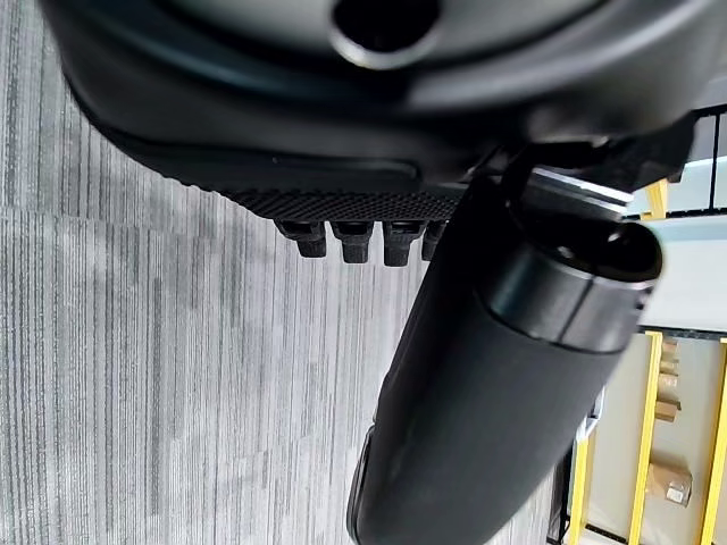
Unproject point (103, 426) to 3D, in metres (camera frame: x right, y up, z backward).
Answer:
(-0.439, -0.217, -0.540)

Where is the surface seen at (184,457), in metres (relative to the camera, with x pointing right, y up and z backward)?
(-0.365, -0.310, -0.636)

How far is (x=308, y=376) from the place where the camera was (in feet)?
2.762

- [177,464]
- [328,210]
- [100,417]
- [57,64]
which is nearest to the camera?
[328,210]

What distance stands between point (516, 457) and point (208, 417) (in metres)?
0.732

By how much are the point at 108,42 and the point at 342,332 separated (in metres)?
0.888

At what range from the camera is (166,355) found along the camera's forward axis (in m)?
0.600

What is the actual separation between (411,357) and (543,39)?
0.168 ft

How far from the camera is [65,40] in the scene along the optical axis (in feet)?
0.153

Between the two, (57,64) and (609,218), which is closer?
(609,218)

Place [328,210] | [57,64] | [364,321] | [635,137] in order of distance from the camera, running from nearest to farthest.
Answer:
1. [635,137]
2. [328,210]
3. [57,64]
4. [364,321]

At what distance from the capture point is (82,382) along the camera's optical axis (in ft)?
1.695

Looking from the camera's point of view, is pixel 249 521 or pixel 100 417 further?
pixel 249 521

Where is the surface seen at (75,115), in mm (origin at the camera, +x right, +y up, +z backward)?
(-435, 245, -481)

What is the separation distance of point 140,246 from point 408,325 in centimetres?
63.2

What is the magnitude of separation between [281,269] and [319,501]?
0.613 metres

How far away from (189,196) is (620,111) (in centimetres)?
68.1

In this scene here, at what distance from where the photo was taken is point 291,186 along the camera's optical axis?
0.069 meters

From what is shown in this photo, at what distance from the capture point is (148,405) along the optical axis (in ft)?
1.921

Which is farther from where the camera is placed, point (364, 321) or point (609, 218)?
point (364, 321)

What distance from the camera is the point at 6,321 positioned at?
449 mm

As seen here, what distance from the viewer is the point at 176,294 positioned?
0.602 meters

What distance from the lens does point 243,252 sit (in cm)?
68.9
